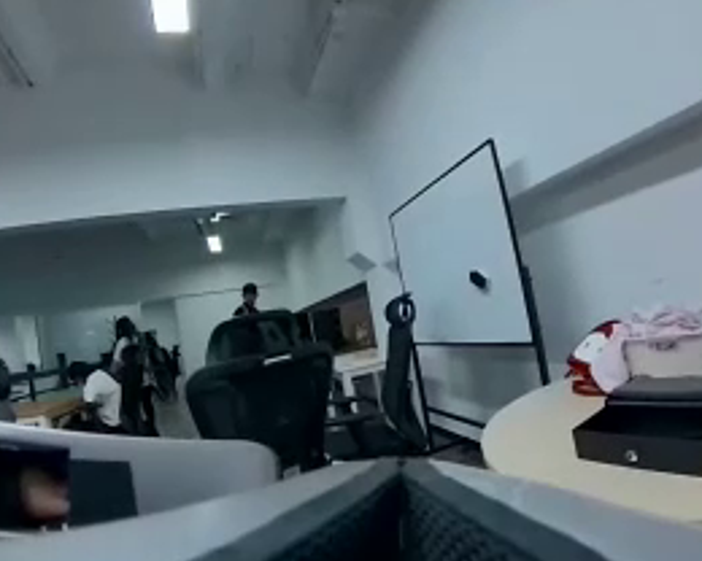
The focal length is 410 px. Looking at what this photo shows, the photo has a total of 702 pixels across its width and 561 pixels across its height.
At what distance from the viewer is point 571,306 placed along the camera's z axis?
5.380ft

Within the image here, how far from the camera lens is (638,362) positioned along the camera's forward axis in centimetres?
80.3

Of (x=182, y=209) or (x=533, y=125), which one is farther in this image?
(x=182, y=209)

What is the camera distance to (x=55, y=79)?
290.8cm

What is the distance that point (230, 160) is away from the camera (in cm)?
325.9

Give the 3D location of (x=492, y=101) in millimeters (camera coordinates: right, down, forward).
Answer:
(651, -844, 1728)

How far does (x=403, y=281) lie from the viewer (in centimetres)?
266.9

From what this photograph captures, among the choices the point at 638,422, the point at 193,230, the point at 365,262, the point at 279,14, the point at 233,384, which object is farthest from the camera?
the point at 193,230

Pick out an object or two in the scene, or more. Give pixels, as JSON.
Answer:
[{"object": "box", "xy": [662, 432]}]

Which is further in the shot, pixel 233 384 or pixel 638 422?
pixel 233 384

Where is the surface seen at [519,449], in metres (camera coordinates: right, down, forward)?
(0.331, 0.342, 0.740)

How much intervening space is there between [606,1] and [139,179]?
3211 millimetres

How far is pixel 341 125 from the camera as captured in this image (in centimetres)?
359.1

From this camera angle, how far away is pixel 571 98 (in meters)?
1.291

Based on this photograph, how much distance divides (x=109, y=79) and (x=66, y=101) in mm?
403

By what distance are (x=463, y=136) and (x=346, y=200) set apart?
1.598 meters

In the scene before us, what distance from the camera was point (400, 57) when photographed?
253.8 centimetres

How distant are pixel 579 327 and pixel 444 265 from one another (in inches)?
30.35
